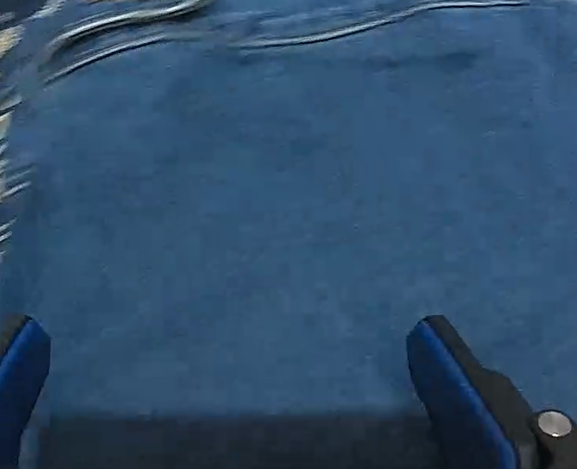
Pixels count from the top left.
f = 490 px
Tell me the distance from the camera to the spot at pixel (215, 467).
106 mm.
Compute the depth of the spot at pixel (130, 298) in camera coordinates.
126 mm.
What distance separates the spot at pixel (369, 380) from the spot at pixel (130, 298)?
67 mm.
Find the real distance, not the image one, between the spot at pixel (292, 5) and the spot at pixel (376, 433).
147 mm.
